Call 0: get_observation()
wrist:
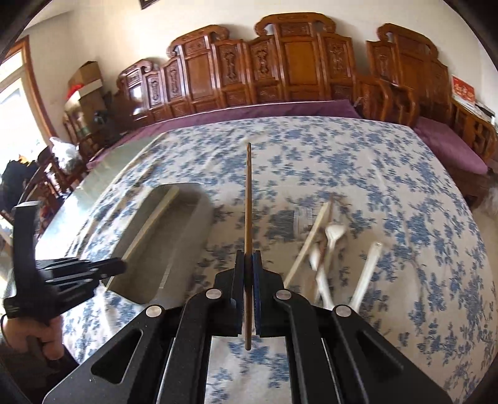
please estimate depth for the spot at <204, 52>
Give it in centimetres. 99.1
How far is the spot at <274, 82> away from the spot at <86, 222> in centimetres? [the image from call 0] 123.3
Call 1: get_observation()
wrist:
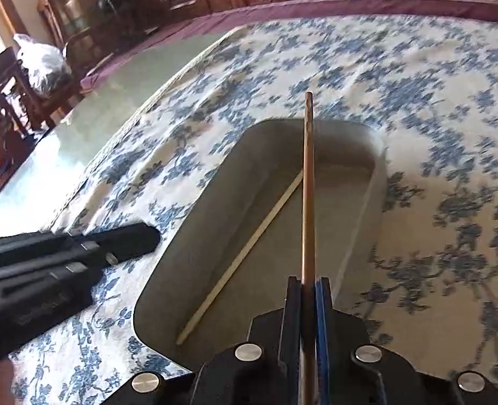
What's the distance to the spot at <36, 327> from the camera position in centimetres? 9.6
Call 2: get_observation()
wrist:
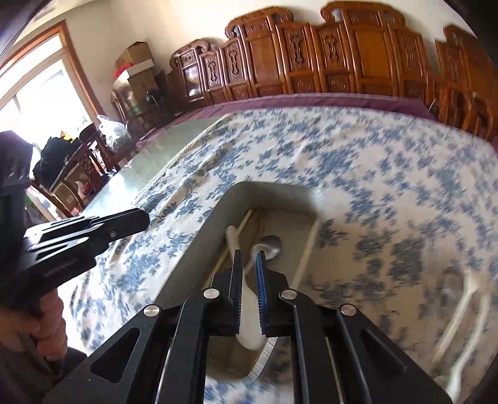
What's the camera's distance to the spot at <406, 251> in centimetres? 16.3
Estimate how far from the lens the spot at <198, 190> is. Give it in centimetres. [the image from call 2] 36.9
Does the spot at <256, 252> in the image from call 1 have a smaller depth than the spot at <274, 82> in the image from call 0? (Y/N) Y
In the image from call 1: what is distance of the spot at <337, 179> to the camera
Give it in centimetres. 27.9
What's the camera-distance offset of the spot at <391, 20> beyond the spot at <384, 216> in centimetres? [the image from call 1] 25.1
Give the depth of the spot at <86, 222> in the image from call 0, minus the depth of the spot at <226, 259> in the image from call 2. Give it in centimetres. 16.6
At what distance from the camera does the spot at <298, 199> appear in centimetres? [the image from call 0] 31.2
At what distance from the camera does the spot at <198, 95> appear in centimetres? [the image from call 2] 144.0
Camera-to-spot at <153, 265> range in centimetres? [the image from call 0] 27.3
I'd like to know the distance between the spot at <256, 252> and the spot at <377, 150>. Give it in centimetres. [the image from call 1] 12.5
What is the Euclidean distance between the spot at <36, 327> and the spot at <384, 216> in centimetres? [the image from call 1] 23.7
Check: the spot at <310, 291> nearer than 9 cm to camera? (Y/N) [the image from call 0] N
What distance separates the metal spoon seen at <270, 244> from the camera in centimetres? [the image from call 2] 23.1
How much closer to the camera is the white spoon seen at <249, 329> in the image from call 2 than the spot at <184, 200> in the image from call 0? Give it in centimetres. 18.5
